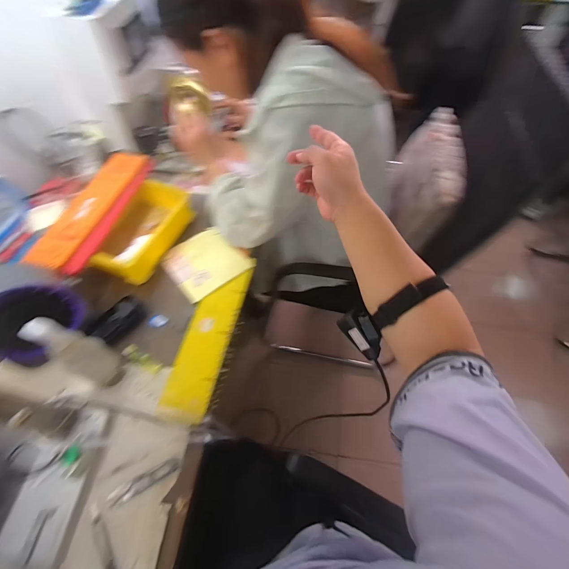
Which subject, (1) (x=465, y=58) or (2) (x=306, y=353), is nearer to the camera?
(2) (x=306, y=353)

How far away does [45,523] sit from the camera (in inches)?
15.84

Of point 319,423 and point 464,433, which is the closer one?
point 464,433

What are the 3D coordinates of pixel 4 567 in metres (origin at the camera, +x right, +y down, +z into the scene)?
(-0.352, 0.355, 0.370)

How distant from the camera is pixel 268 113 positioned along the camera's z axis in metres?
0.496

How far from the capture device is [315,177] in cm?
39.7

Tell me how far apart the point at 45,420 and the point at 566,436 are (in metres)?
1.740

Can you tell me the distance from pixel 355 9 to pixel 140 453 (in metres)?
2.084

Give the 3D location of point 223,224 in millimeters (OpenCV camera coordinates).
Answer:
(-140, -138, 675)

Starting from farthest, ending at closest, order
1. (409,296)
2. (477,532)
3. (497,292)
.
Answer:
(497,292) → (409,296) → (477,532)

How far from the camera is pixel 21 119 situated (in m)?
0.723

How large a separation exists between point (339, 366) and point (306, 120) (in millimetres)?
909

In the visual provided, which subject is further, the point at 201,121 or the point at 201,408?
the point at 201,121

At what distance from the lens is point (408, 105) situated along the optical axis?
1.561m

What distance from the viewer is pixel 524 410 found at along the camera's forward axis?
131.8 cm

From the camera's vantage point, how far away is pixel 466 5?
3.913 feet

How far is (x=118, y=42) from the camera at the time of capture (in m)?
0.629

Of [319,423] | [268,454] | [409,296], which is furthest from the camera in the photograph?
[319,423]

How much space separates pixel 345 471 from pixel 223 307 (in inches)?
31.97

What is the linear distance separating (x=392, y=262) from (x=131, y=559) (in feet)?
1.726

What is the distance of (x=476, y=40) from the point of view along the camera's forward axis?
131.1 centimetres

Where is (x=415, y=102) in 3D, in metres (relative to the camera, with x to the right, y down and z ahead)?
(0.703, -0.977, 1.581)

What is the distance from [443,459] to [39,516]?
523mm
